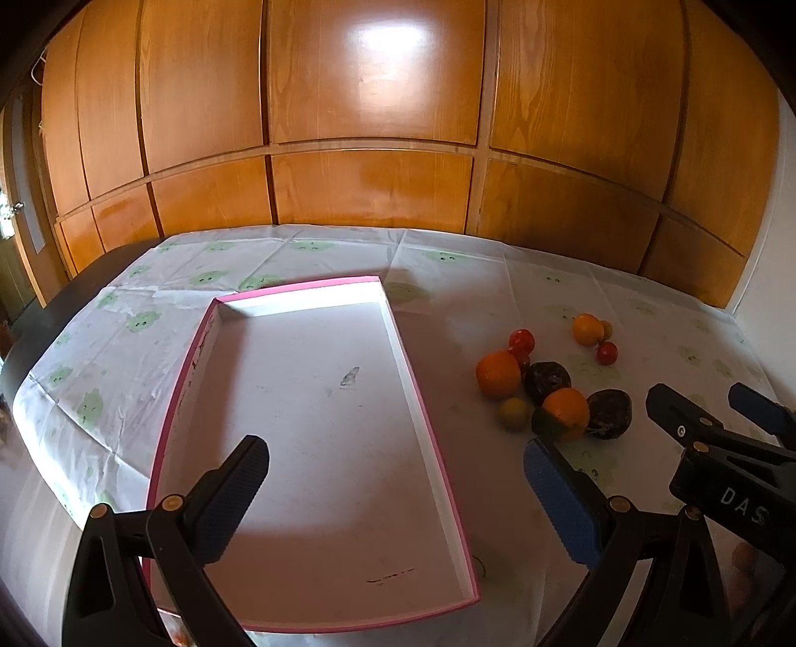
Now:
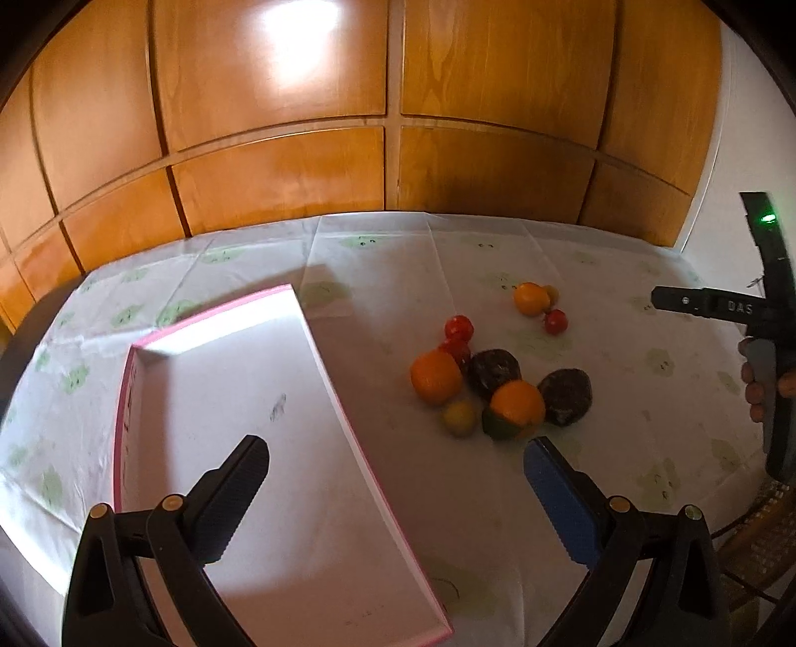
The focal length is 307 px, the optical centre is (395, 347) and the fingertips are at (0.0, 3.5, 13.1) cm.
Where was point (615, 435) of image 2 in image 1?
[648, 458]
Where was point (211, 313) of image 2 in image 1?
[300, 287]
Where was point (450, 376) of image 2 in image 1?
[510, 375]
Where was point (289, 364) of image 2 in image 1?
[367, 342]
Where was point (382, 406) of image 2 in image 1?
[449, 392]
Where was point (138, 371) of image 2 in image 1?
[215, 323]
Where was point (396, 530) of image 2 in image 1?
[446, 497]
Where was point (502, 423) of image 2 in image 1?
[552, 421]
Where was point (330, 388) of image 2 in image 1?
[405, 367]
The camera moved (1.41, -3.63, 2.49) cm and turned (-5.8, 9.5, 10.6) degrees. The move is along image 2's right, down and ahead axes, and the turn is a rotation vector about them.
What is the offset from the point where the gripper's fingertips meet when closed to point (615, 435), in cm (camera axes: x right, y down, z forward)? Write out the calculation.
In image 1: (648, 458)
Lens distortion: large, but it mostly cancels out here
Without the rotation = (648, 458) rotated by (5.8, -9.5, -10.6) degrees = (579, 377)
Shift in y = 377 - 435 = -58 px
Pixels from centre = 377 - 347 = 30 px
Depth = (focal length · move down - pixels from centre · move ahead) / shift = (307 · (-3.63) - 30 · 2.49) / (-58) = (-1114.41 - 74.7) / (-58) = -1189.11 / (-58) = 20.5 cm
Right of the camera ≈ 18.8 cm
Down from the camera ≈ 7.6 cm
From the fingertips = (right, down, depth) - fingertips = (18.8, 7.6, 20.5) - (0.0, 3.5, 13.1) = (18.8, 4.1, 7.4) cm
If I closed now, would that point be between the fingertips? no
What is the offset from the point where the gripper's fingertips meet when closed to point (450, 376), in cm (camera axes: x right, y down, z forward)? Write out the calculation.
In image 1: (510, 375)
Lens distortion: small
Without the rotation = (510, 375) rotated by (5.8, -9.5, -10.6) degrees = (455, 327)
Shift in y = 327 - 376 = -49 px
Pixels from centre = 327 - 347 = -20 px
Depth = (focal length · move down - pixels from centre · move ahead) / shift = (307 · (-3.63) - (-20) · 2.49) / (-49) = (-1114.41 - (-49.8)) / (-49) = -1064.61 / (-49) = 21.7 cm
Right of the camera = (x - centre x) · depth / focal length = (450 - 395) · 21.7 / 307 = 3.9 cm
Down from the camera = (y - centre y) · depth / focal length = (376 - 347) · 21.7 / 307 = 2.0 cm
From the fingertips = (right, down, depth) - fingertips = (3.9, 2.0, 21.7) - (0.0, 3.5, 13.1) = (3.9, -1.5, 8.6) cm
If I closed now, would that point be between the fingertips? no
